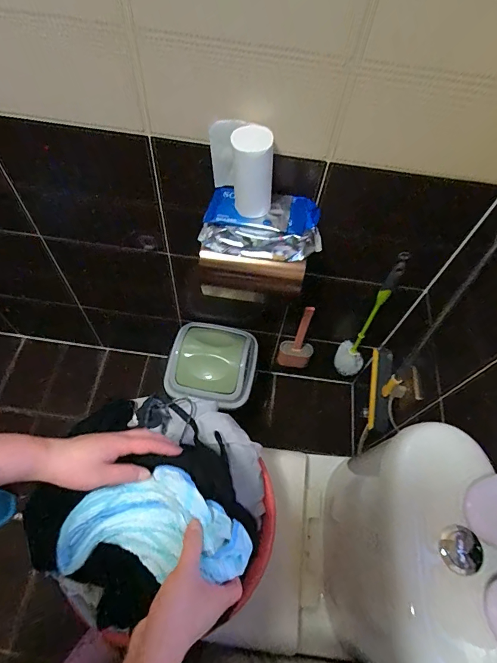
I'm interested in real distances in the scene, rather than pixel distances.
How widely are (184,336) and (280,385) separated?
1.583 feet

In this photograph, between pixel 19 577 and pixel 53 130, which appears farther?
pixel 19 577

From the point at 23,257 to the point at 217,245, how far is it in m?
0.596

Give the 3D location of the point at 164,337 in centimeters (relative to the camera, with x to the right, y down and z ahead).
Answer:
(-29.4, 2.2, 137.4)

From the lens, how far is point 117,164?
74.2 centimetres

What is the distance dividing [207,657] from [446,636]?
400 millimetres

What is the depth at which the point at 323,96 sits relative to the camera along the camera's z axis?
581 millimetres

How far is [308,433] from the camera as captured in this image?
4.637ft

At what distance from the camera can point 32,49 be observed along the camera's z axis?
62.0 cm

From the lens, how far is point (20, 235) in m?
0.946

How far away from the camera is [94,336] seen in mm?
1364

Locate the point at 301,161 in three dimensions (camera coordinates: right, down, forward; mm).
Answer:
(90, -290, 671)

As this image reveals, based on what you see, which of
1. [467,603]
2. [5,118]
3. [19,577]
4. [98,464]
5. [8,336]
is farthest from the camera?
[8,336]

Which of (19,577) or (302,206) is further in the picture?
(19,577)

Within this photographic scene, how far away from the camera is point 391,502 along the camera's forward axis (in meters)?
0.597

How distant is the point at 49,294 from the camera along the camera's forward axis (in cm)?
114.8

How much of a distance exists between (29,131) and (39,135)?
17 millimetres

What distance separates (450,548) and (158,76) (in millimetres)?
851

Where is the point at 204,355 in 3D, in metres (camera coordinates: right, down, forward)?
(-0.113, 0.061, 1.014)

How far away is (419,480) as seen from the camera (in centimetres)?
57.5

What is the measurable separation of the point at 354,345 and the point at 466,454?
56.1 cm

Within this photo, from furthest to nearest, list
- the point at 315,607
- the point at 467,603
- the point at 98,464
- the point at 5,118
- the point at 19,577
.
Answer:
the point at 19,577
the point at 315,607
the point at 5,118
the point at 467,603
the point at 98,464

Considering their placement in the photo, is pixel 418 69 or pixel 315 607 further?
pixel 315 607
